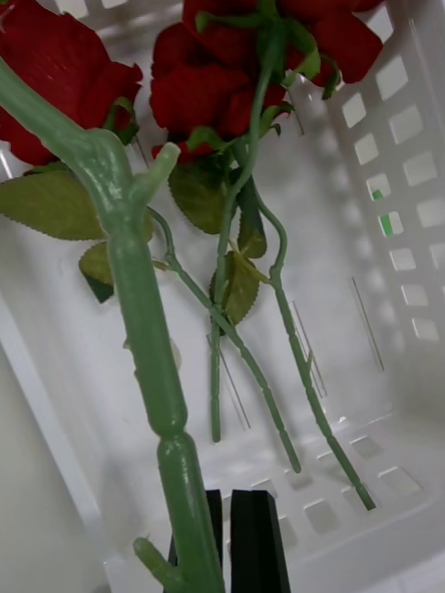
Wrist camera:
- proximity winner pixel <351, 317> vs pixel <428, 528>: pixel <428, 528>
- proximity winner pixel <157, 381> vs pixel <75, 71>: pixel <157, 381>
- proximity winner pixel <260, 7> vs pixel <297, 146>: pixel <260, 7>
- distance from pixel <231, 401> to pixel <157, 381>: 0.208 meters
- viewer distance to pixel <231, 401>: 0.271 meters
- dist pixel <351, 317> to pixel <75, 71>: 0.224 meters
- dist pixel <428, 528> to pixel <297, 146>: 0.235 meters
